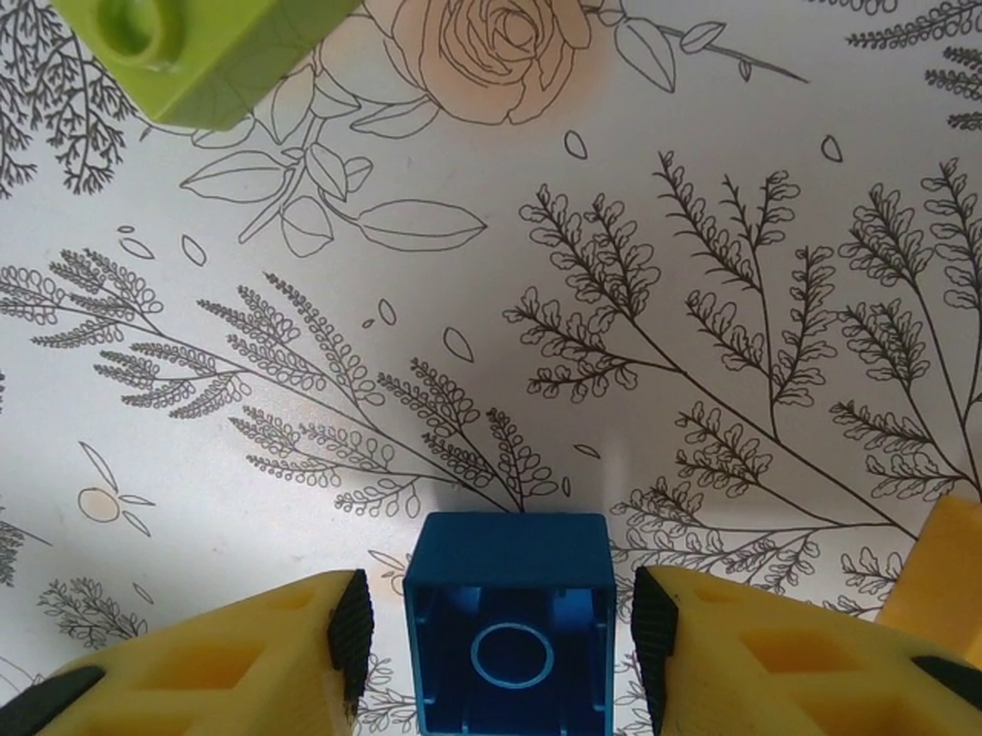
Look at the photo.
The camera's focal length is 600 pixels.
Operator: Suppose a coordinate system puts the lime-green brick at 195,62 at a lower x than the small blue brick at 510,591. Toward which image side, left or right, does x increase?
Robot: Right.
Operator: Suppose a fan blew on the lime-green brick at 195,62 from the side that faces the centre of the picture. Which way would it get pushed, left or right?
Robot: Left.
